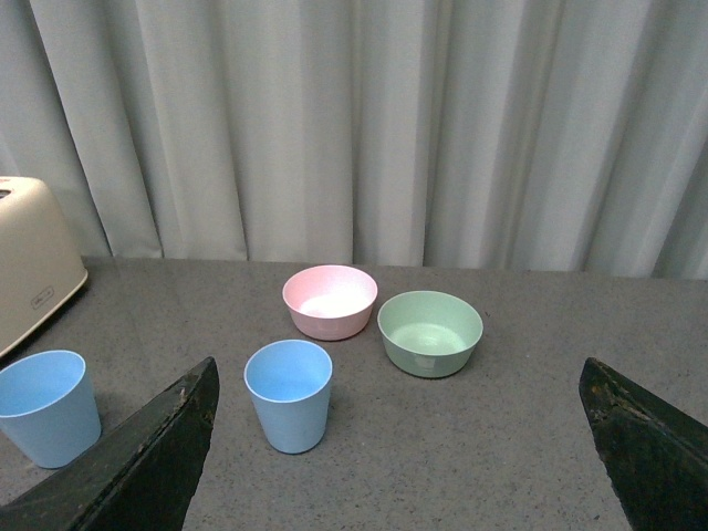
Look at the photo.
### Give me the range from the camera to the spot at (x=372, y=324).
Maybe 570 mm.

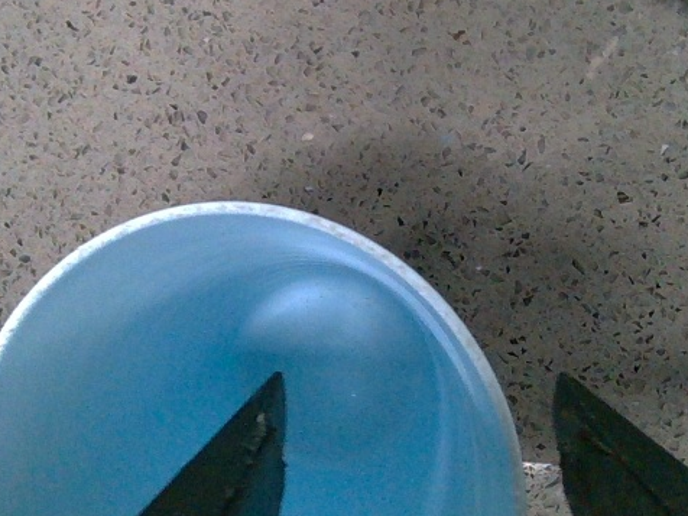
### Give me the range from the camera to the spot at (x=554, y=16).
Maybe 146 mm.

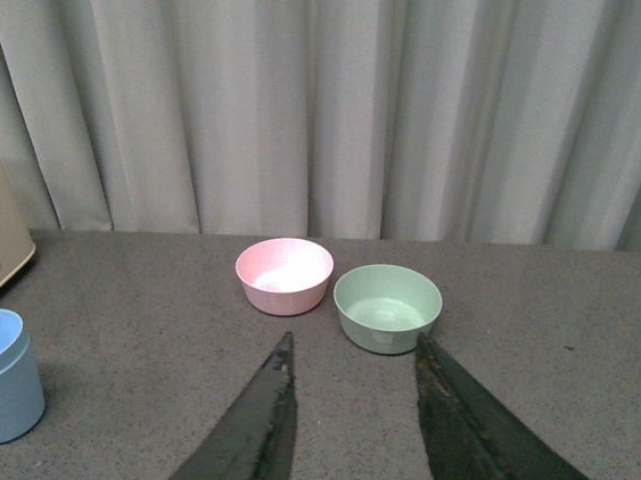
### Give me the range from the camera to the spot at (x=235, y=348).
Maybe 488 mm.

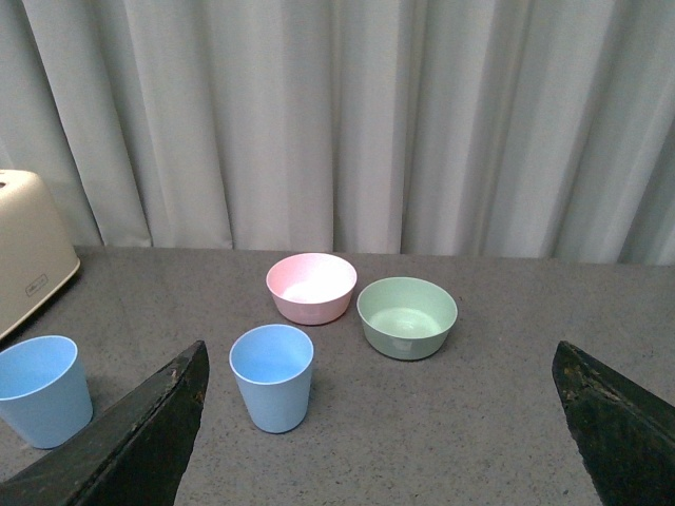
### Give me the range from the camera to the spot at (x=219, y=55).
Maybe 576 mm.

